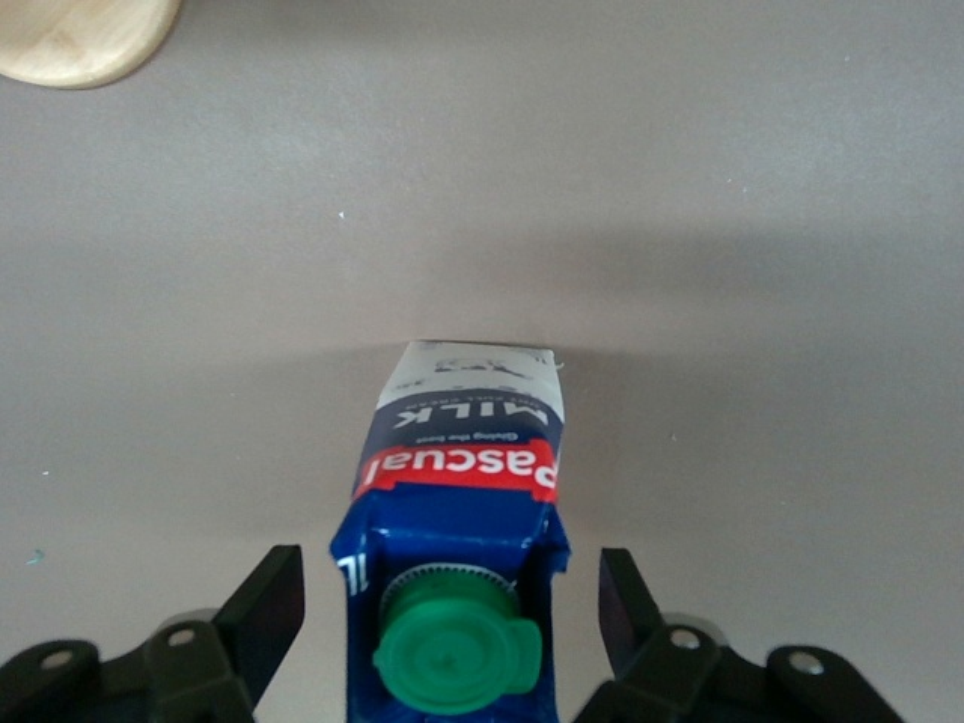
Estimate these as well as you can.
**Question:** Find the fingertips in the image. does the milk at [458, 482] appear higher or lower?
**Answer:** Higher.

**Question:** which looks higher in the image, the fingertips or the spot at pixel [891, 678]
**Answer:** The fingertips.

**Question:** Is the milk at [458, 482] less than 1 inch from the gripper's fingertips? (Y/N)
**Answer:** N.

